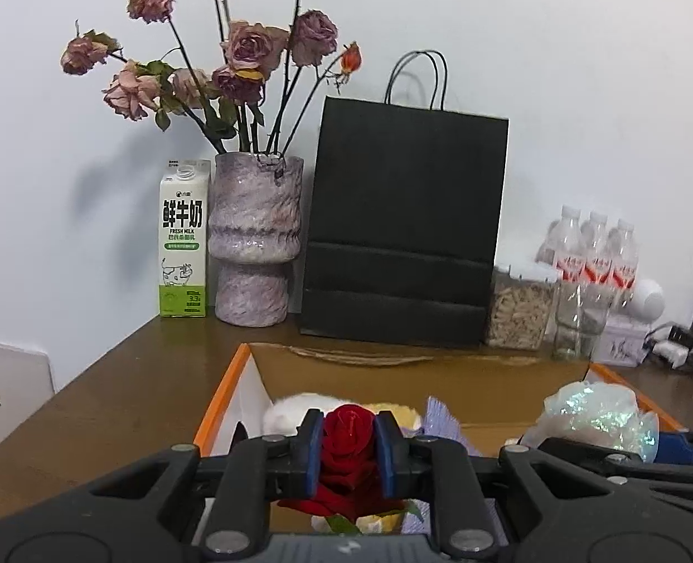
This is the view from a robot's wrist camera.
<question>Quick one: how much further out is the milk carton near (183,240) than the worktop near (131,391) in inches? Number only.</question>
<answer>7.9</answer>
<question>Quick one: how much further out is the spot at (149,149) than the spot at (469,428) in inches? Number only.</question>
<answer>11.0</answer>
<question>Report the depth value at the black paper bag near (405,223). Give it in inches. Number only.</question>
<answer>21.2</answer>
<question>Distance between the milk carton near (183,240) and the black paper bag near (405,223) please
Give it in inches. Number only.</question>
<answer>12.2</answer>
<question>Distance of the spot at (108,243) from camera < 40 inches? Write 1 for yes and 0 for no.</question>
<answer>1</answer>
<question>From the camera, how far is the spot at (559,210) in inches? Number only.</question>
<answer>24.8</answer>
